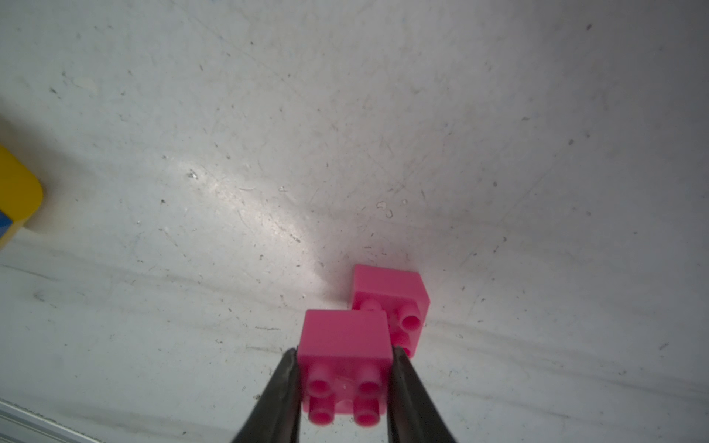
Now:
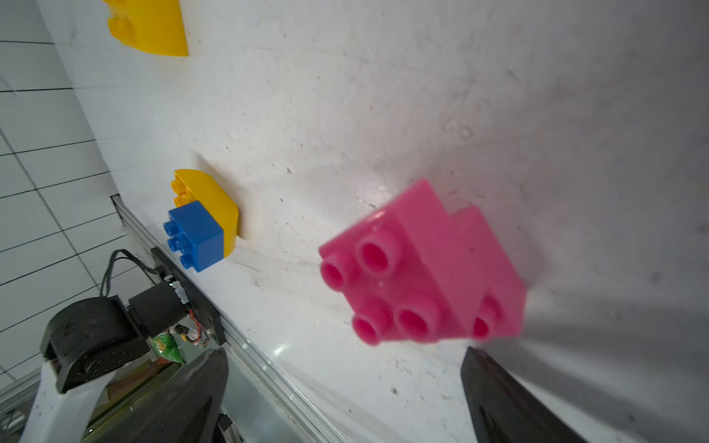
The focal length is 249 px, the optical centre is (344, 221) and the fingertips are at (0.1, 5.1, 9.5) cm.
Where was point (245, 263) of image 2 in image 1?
[23, 267]
